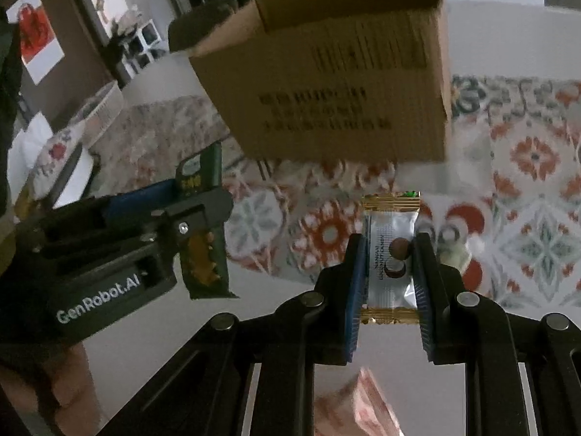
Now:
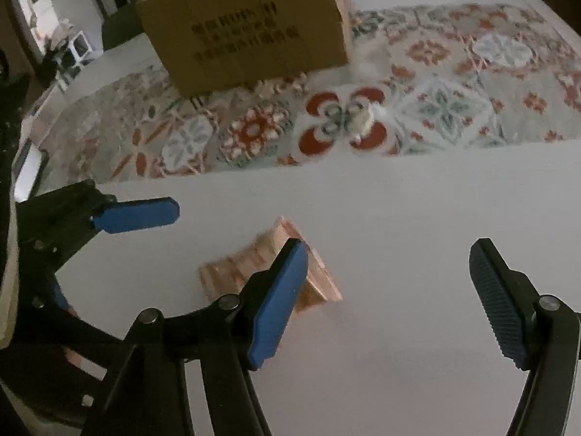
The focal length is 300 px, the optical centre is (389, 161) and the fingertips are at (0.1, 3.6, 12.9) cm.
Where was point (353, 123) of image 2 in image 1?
[450, 262]
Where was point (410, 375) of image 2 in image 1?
out of view
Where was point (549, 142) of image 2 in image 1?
out of view
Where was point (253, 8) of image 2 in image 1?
[337, 90]
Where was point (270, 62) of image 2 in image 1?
[353, 147]
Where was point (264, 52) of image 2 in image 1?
[347, 136]
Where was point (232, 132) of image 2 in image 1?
[306, 229]
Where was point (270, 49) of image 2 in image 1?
[355, 135]
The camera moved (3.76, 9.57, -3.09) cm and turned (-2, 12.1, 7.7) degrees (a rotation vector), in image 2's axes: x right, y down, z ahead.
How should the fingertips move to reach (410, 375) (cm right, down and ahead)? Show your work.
In image 1: out of view, so can't triangulate
Estimated depth ≈ 13.7 cm
Right of the camera ≈ 1.2 cm
Down from the camera ≈ 12.0 cm
From the fingertips = (right, down, depth) − fingertips = (1.2, 12.0, 13.7) − (0.1, 3.6, 12.9) = (1.1, 8.4, 0.8) cm
Is that point where the fingertips would close? no
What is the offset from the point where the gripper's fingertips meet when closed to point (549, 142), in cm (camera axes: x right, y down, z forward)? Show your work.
In image 1: out of view, so can't triangulate
Estimated depth ≈ 23.1 cm
Right of the camera ≈ 13.7 cm
Down from the camera ≈ -1.6 cm
From the fingertips = (right, down, depth) − fingertips = (13.7, -1.6, 23.1) − (0.1, 3.6, 12.9) = (13.6, -5.2, 10.2) cm
Is that point where the fingertips would close? no
